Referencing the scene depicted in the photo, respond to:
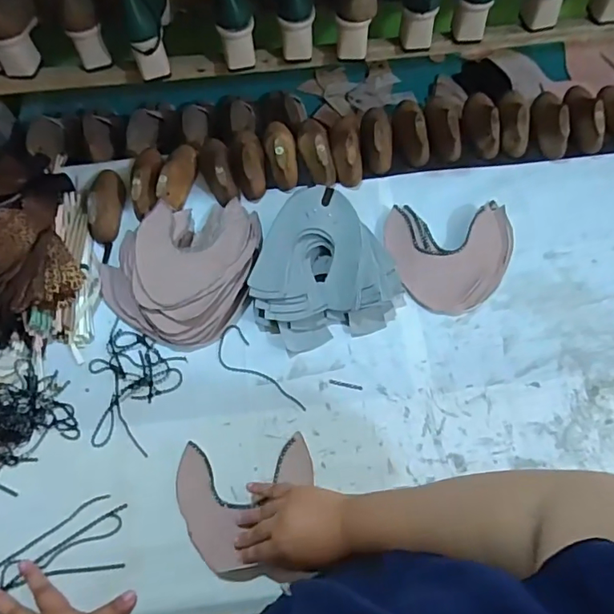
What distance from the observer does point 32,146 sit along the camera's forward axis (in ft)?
2.984

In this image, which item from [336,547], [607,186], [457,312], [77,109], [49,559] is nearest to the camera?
[336,547]

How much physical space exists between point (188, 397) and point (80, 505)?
182mm

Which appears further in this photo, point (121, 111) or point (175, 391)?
point (121, 111)

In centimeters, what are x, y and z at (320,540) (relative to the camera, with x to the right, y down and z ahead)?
(1.4, 24.5, 52.5)

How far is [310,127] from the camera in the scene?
2.733 feet

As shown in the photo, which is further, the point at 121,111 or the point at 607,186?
the point at 121,111

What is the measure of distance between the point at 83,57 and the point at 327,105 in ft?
1.606

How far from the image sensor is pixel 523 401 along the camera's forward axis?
64.7 cm

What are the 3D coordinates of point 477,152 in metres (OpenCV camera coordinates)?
(0.275, -0.249, 0.808)

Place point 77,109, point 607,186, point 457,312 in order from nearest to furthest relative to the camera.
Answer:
point 457,312
point 607,186
point 77,109

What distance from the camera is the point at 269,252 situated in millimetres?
711

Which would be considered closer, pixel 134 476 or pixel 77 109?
pixel 134 476

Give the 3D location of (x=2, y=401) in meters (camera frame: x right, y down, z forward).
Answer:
(-0.413, 0.128, 0.678)

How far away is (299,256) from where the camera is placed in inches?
27.66

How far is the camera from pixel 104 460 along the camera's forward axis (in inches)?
25.38

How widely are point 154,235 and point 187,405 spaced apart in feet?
0.853

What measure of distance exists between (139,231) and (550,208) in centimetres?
62.7

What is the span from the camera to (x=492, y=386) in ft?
2.162

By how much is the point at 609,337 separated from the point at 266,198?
1.779 ft

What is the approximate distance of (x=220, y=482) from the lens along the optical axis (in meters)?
0.625

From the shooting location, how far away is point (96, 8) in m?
0.739

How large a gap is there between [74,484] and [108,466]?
0.046 m
